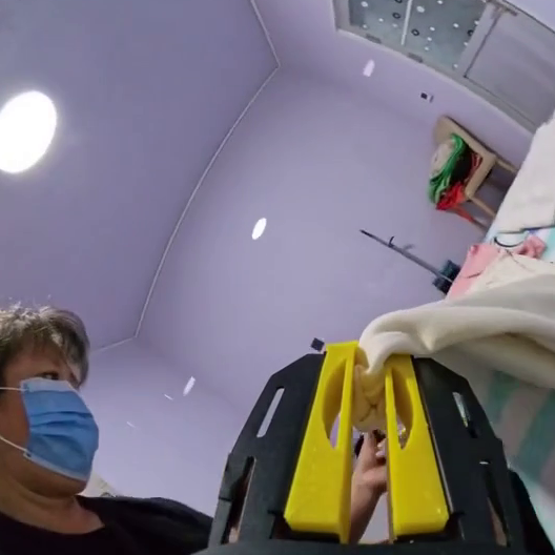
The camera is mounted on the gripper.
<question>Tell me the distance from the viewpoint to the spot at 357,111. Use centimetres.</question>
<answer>268.6</answer>
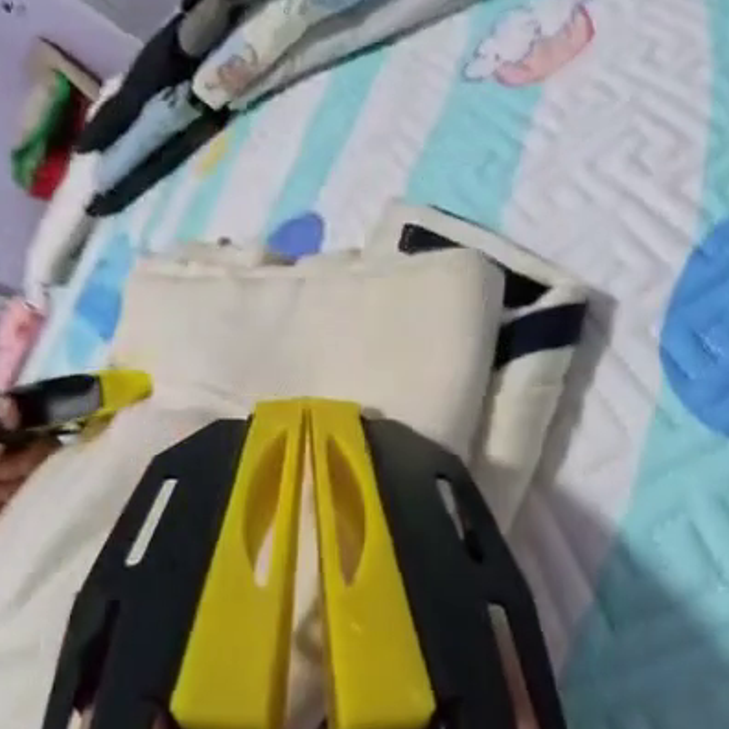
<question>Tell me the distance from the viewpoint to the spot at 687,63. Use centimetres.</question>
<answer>17.8</answer>
